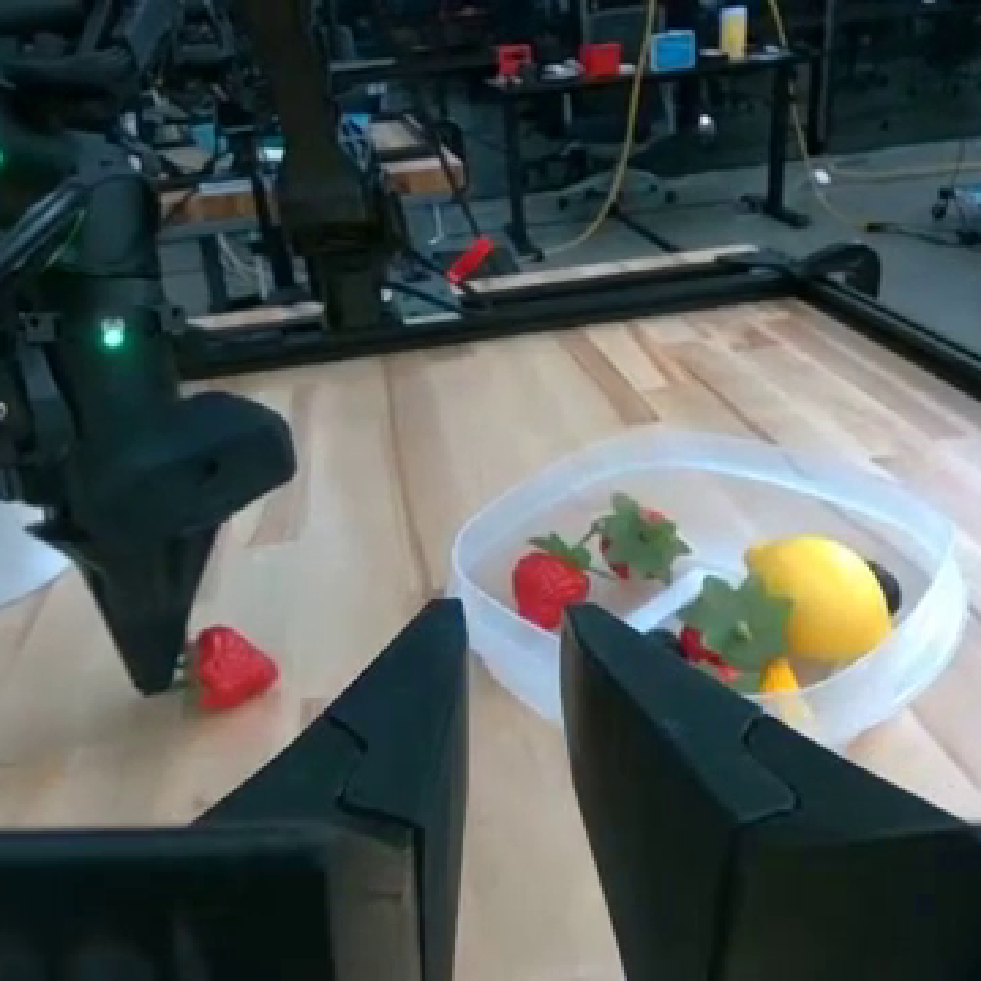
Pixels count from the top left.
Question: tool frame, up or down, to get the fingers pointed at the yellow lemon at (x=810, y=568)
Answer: Down.

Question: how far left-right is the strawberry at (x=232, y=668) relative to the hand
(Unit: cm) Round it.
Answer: 10 centimetres to the left.

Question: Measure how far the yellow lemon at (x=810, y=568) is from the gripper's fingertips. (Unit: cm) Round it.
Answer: Around 24 centimetres.

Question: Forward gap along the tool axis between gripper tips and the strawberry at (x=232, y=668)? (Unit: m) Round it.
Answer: Around 0.21 metres.

